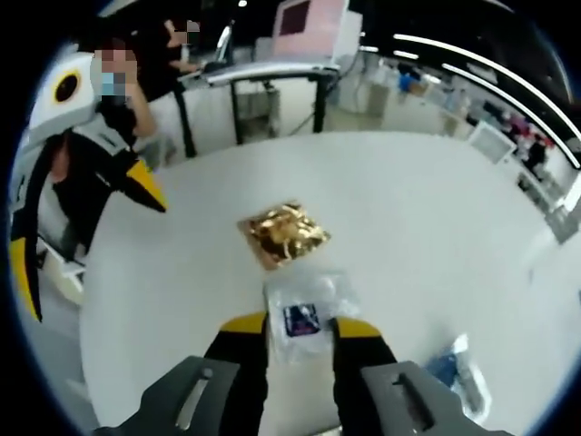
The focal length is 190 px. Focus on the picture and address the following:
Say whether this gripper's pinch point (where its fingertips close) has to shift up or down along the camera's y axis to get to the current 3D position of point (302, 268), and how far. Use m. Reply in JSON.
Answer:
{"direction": "up", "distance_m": 0.023}

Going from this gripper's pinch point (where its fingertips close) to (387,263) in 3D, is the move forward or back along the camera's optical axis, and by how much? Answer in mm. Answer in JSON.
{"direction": "forward", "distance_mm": 27}

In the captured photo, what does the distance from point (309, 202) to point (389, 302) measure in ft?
0.416

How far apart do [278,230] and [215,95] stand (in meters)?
1.427

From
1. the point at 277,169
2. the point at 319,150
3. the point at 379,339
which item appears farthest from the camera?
the point at 319,150

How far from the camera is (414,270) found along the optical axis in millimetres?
150

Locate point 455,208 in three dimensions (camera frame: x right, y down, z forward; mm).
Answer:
(225, -27, 219)

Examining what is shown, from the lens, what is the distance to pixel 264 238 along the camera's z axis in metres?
0.163

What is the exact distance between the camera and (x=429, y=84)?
1612mm

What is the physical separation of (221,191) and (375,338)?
207 mm

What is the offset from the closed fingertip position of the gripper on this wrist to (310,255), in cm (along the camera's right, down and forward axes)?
(-0.4, -3.2, 3.0)

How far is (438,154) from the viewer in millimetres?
355

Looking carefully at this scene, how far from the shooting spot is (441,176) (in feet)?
0.917

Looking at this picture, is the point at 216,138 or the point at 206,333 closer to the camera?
the point at 206,333

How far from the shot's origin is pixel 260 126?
1.743 m

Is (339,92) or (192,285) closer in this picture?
(192,285)

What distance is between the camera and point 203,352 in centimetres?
9.7

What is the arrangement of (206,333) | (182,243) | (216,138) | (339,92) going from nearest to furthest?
(206,333) → (182,243) → (216,138) → (339,92)

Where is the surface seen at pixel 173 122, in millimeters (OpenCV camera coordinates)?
(-944, -768, 1028)

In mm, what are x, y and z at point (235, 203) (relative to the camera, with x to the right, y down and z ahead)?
(-71, -24, 195)

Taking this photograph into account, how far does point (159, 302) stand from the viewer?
0.377 ft

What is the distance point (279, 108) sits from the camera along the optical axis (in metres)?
1.317

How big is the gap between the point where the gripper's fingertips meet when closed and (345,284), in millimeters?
26

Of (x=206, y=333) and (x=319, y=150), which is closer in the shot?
(x=206, y=333)

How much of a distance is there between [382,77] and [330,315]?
9.820ft

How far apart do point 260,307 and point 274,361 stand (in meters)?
0.040

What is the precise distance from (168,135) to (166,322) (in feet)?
4.961
